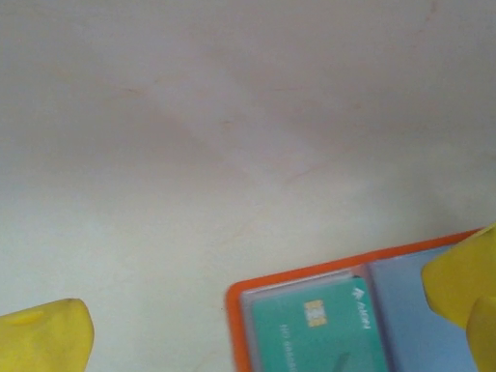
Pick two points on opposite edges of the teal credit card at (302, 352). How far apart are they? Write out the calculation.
Real span: about 5.6 cm
Edges: (260, 360), (380, 340)
Span in pixels = sqrt((380 - 260)^2 + (360 - 340)^2) = 122 px
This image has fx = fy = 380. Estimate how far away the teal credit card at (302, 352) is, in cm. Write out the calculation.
Depth = focal length * real span / span in pixels = 380 * 5.6 / 122 = 17.4 cm
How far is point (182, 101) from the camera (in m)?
0.196
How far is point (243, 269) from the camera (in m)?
0.182
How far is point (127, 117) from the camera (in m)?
0.191
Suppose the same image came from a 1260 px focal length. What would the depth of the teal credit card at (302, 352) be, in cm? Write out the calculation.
Depth = focal length * real span / span in pixels = 1260 * 5.6 / 122 = 57.8 cm
